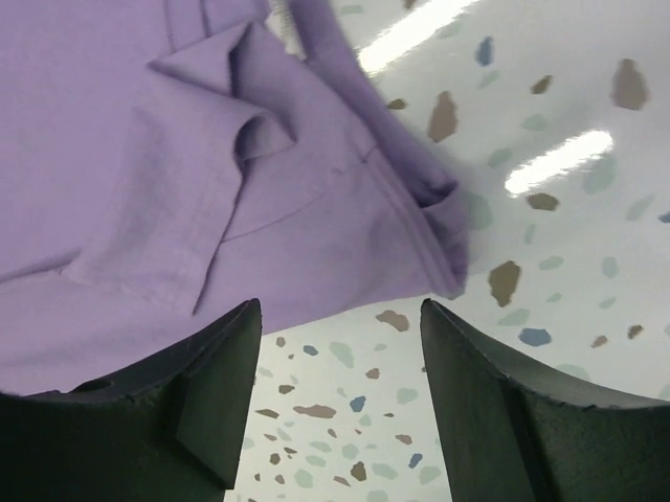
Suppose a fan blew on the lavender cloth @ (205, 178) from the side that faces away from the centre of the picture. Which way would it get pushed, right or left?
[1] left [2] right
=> [2]
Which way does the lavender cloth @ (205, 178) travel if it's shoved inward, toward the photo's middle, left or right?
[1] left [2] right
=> [2]
